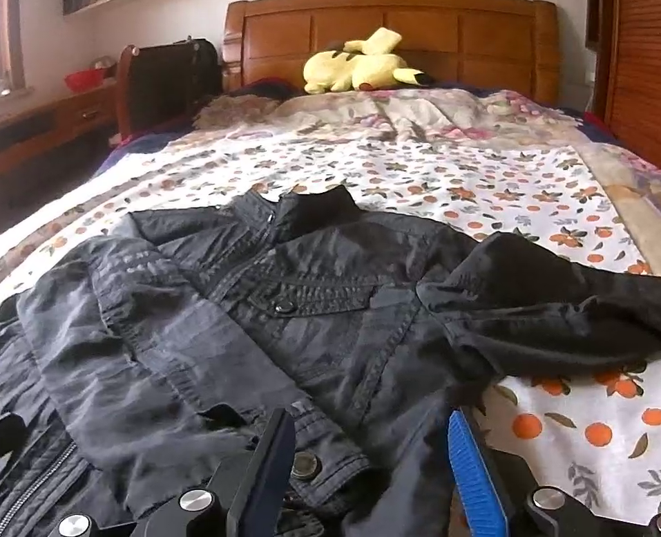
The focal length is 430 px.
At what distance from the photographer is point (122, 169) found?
104.4 cm

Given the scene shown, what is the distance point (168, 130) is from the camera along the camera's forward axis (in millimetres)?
1331

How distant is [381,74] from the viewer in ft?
4.926

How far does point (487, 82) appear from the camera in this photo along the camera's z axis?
1592mm

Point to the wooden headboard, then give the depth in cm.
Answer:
(443, 32), 157.1 cm

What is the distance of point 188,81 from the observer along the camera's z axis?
1549 millimetres

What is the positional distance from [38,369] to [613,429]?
0.473 meters

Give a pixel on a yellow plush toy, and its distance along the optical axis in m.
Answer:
[359,67], 1.533 m

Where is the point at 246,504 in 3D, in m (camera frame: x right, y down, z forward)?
(-0.018, 0.046, 0.073)

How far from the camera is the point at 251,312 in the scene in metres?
0.385

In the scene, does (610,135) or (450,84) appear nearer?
(610,135)

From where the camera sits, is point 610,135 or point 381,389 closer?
point 381,389

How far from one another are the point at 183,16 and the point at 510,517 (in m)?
2.362

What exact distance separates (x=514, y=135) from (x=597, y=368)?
98.1 cm

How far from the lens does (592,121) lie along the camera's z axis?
122.9cm

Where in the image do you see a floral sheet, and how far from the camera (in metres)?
(615,450), 0.215 metres

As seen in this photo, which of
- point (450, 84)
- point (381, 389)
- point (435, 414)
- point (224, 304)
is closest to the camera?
point (435, 414)

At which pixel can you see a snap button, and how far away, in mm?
(306, 466), 201 mm

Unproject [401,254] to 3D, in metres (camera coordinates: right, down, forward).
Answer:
(0.076, -0.015, 0.448)

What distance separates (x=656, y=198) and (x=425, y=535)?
624mm

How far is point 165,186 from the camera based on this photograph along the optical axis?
2.611ft
